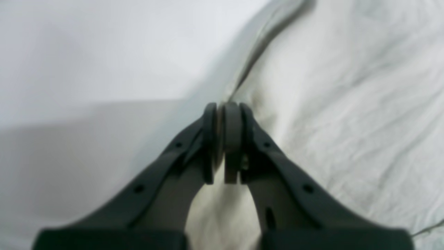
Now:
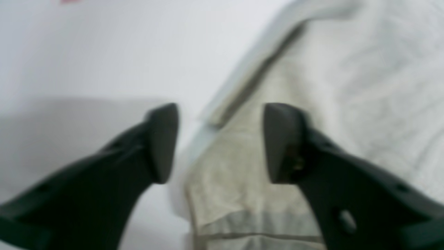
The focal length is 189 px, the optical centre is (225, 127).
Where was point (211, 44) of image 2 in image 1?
[138, 69]
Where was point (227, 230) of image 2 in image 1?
out of view
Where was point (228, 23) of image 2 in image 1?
[155, 41]
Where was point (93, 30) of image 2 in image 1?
out of view
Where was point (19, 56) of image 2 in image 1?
out of view
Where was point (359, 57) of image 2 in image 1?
[310, 73]
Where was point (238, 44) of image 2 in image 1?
[171, 67]
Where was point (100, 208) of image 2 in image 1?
on the gripper
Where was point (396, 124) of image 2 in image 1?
[354, 142]
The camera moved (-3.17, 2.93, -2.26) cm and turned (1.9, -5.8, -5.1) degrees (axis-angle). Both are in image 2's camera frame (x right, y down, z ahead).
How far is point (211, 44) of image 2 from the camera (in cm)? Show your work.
Same point in image 1: (138, 69)
Lens distortion: small
Without the rotation = (138, 69) rotated by (-1.9, 5.8, 5.1) degrees = (166, 72)
Disparity in x = 166 - 211 = -45 px
Pixels from centre = 166 - 225 = -59 px
Depth = (focal length × move right - pixels from centre × move ahead) / disparity = (189 × (-3.17) - (-59) × (-2.26)) / (-45) = (-599.13 - 133.34) / (-45) = -732.47 / (-45) = 16.3 cm
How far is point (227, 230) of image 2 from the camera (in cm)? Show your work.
Same point in image 1: out of view, so can't triangulate
Estimated depth ≈ 17.2 cm
